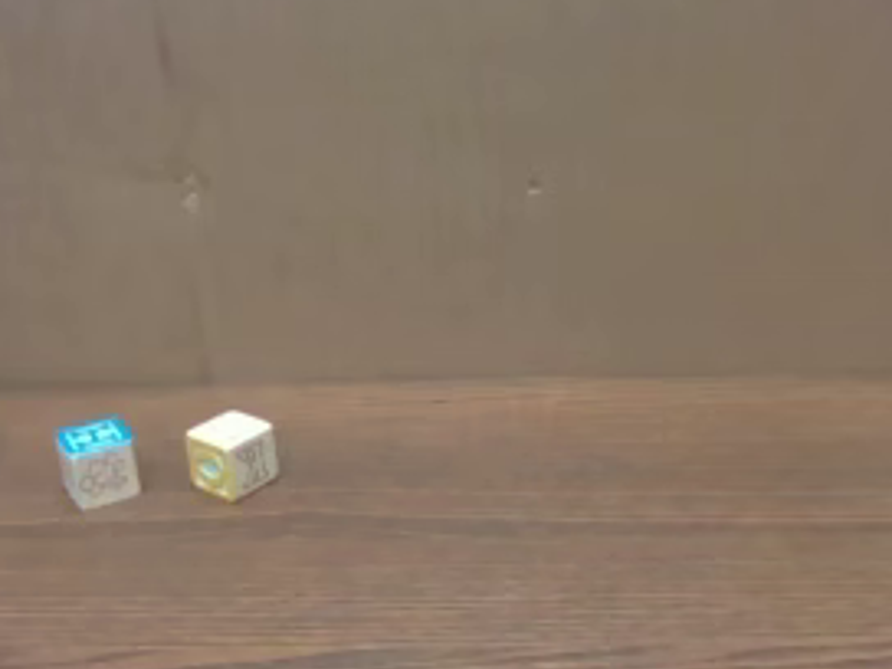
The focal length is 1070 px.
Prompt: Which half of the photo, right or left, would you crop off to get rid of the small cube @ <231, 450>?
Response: Left.

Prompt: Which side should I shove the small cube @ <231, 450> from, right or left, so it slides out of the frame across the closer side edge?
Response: Right.

